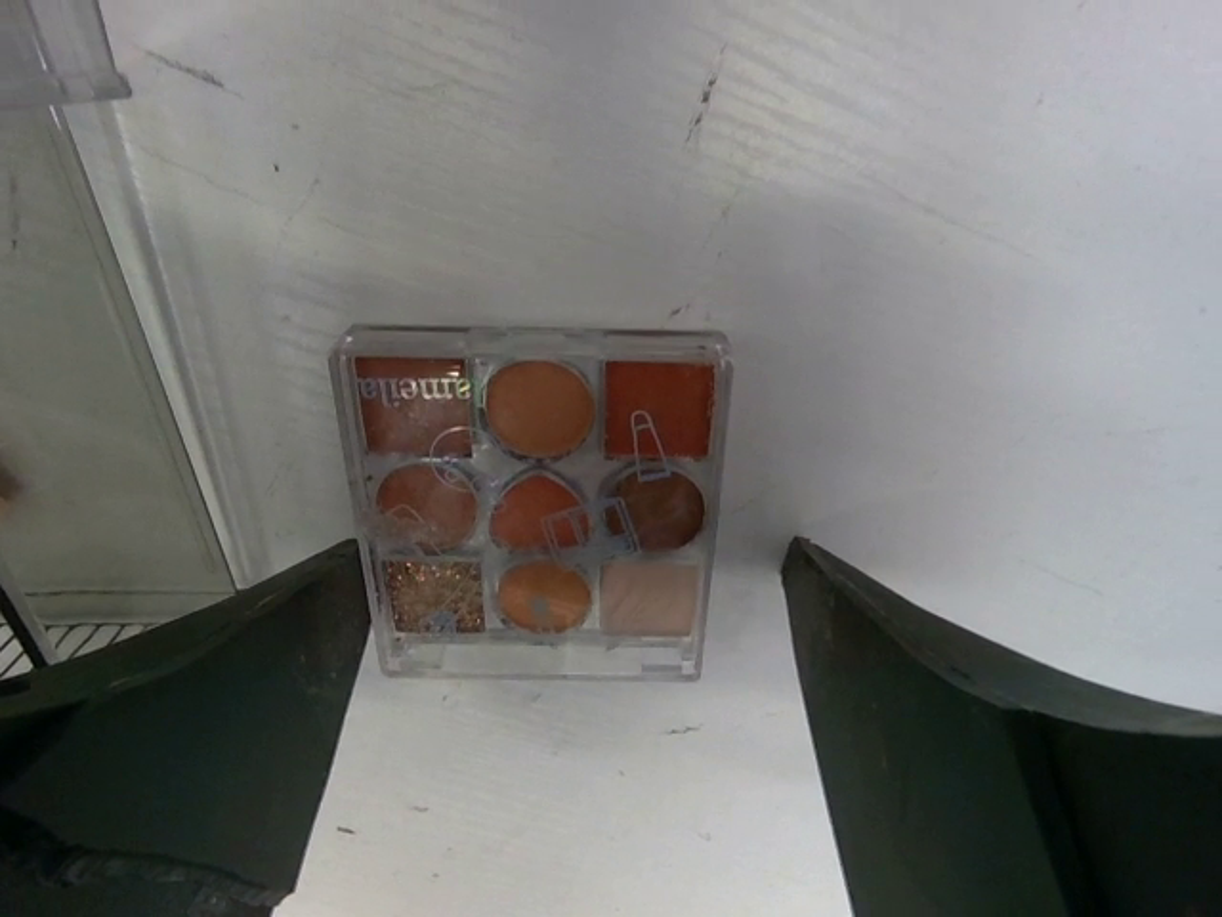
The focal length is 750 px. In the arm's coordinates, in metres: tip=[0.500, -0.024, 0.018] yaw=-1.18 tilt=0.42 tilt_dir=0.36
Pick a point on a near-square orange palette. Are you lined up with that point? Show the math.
Near-square orange palette: at (531, 501)
Spot straight below the gripper: (579, 553)
Gap right in the picture ≈ -0.009 m
Gap up in the picture ≈ 0.016 m
Picture right, in the arm's axes = (cos(yaw), sin(yaw)) = (cos(-1.18), sin(-1.18)) = (0.381, -0.925)
Picture up, in the arm's axes = (-sin(yaw), cos(yaw)) = (0.925, 0.381)
Move = gap right * picture right + gap up * picture up = -0.009 * (0.381, -0.925) + 0.016 * (0.925, 0.381) = (0.011, 0.014) m
New position = tip + move = (0.500, -0.024) + (0.011, 0.014) = (0.511, -0.010) m
Distance to move = sqrt(0.011^2 + 0.014^2) = 0.018 m
Lined up (within 0.02 m)? 0.018 < 0.02, so yes
